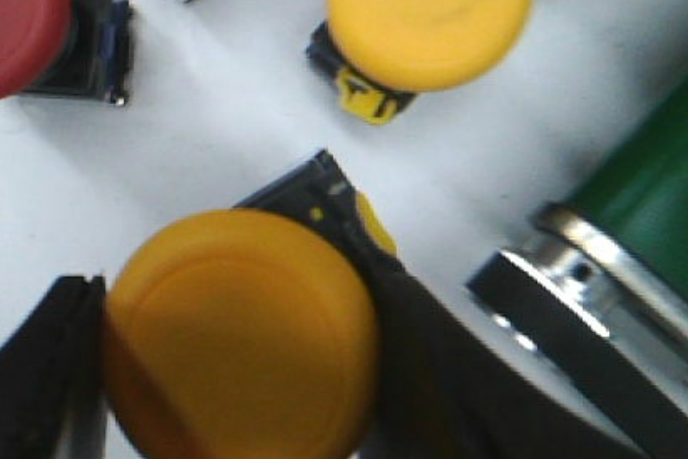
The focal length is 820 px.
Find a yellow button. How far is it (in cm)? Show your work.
Location: (241, 329)
Endpoints: (104, 355), (375, 355)
Apparent size = 375 - 104 = 271 px
True size: about 3.5 cm
Distance = focal length * true size / apparent size = 820 * 3.5 / 271 = 10.6 cm
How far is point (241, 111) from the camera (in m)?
0.227
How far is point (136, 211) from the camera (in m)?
0.229
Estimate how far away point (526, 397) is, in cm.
8.4
